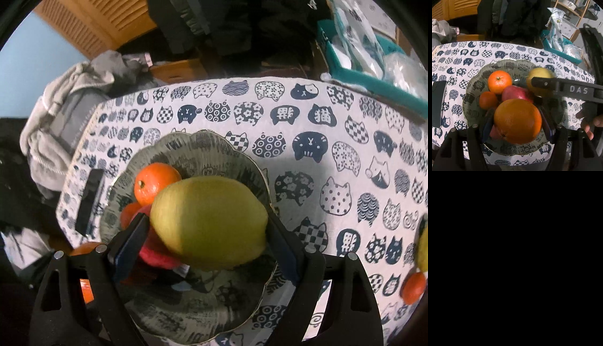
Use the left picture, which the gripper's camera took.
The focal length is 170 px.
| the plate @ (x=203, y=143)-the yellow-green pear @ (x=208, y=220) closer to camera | the yellow-green pear |
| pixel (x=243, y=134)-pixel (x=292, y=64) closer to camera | pixel (x=243, y=134) |
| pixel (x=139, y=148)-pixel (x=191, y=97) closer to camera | pixel (x=191, y=97) |
